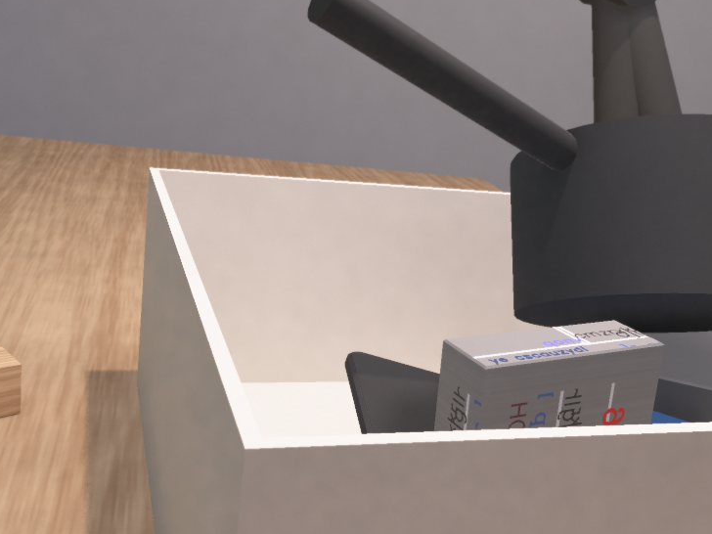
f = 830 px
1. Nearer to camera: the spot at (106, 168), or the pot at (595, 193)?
pot at (595, 193)
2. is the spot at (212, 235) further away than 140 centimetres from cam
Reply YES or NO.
NO
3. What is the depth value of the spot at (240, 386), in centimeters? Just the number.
26.8
